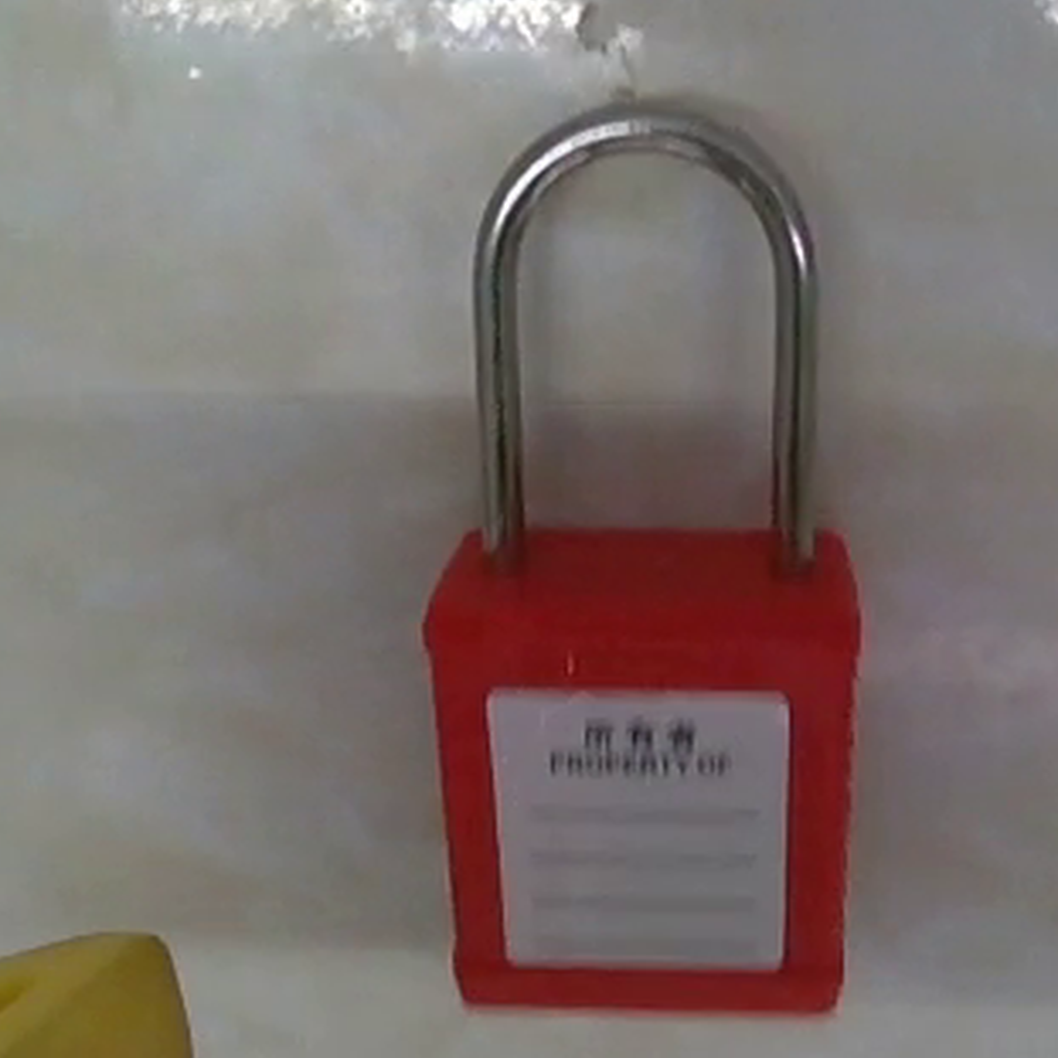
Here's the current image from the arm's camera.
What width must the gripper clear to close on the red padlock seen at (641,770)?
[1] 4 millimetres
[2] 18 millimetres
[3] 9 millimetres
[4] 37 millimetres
4
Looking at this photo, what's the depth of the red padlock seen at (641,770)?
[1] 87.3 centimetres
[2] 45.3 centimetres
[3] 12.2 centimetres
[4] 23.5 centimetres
3
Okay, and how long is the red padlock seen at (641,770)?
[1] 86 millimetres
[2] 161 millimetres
1
